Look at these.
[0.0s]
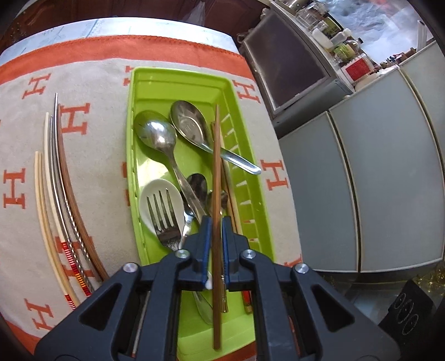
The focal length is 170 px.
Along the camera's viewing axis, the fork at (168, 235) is 13.7 cm out.
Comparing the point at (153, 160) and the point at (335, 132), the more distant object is the point at (335, 132).
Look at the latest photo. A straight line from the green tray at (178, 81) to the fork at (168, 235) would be 16.4 cm long.
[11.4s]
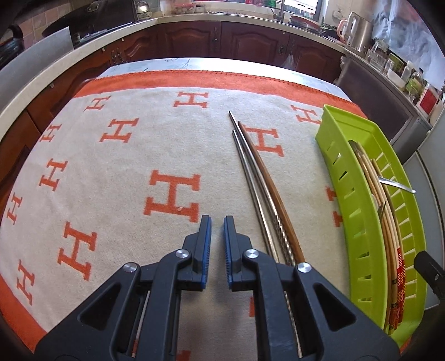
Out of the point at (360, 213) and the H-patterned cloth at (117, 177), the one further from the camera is the H-patterned cloth at (117, 177).
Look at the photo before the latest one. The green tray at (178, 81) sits 17.2 cm from the camera.
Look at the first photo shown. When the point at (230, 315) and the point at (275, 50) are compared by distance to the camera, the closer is the point at (230, 315).
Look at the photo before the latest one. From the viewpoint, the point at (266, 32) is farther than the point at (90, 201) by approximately 49.6 cm.
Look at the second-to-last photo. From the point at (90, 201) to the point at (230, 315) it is 19.7 cm.
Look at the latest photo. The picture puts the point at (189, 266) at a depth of 7.5 cm.
